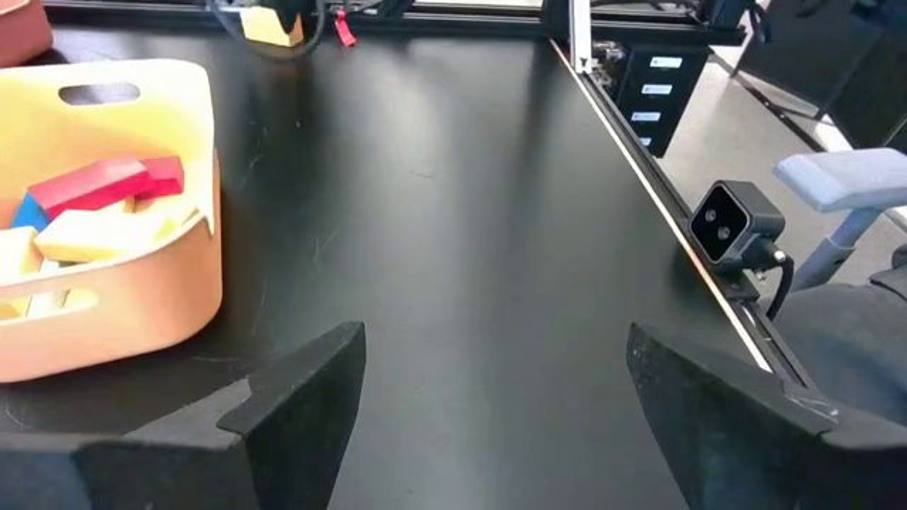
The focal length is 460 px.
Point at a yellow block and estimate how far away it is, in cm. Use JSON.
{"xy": [260, 20], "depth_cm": 53.7}
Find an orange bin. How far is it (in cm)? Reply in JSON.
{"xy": [156, 288], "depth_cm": 20.3}
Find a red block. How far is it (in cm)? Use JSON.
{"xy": [108, 182], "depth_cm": 29.4}
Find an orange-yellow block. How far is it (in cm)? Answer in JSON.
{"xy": [89, 235], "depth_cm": 25.5}
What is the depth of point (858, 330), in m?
0.566
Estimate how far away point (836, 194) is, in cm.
57.9
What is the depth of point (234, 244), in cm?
30.3
